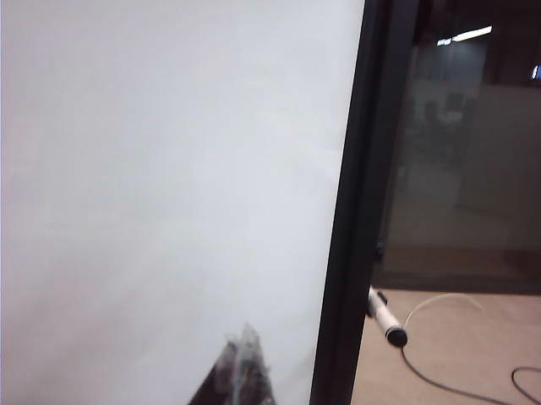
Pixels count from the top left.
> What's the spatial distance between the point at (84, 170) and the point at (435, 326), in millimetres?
1907 mm
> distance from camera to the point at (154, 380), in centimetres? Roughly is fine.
36 cm
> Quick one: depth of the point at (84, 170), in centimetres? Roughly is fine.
30 cm
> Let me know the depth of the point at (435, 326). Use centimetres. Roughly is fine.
185 cm
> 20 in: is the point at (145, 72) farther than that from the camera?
No
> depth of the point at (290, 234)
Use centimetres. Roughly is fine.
33 cm
